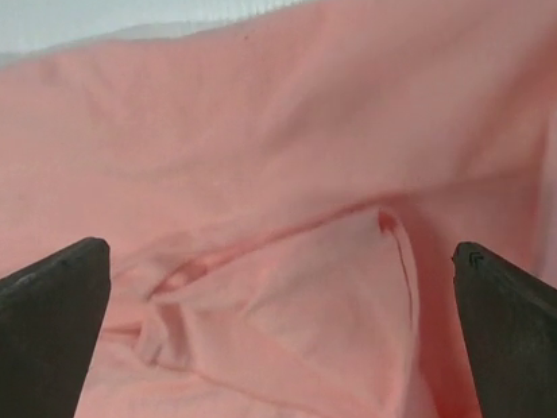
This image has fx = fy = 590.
Is the spot at (186, 279) set back farther from the camera than the spot at (552, 232)?
Yes
Would you say the spot at (301, 355) sits under 0.1 m away from the camera?
No
depth from camera for the spot at (494, 197)
0.186 m
What is the Euclidean distance between the spot at (115, 93) and the spot at (403, 217)?
0.122 m
Measure the spot at (486, 144) to the spot at (186, 279), straight line.
0.127 m
depth from camera for the spot at (486, 144)
0.184 m
What depth does the camera see the spot at (115, 93) at?
0.231 m
